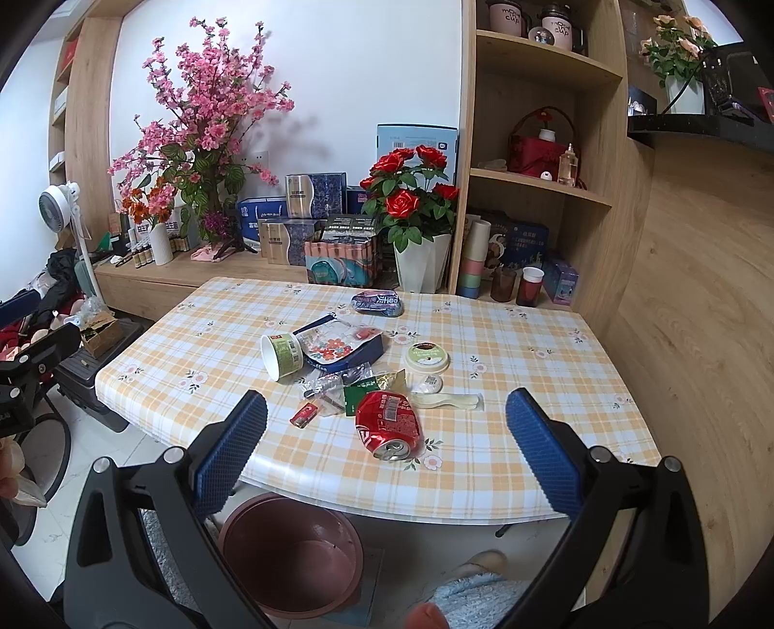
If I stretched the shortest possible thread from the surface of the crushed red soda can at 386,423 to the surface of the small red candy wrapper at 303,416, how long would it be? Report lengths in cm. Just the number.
7.8
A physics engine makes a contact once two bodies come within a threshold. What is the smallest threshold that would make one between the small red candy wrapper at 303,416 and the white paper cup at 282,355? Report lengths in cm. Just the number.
6.7
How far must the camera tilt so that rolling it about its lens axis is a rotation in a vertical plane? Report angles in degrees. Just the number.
32
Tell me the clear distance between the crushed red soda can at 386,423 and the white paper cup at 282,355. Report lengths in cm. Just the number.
15.1
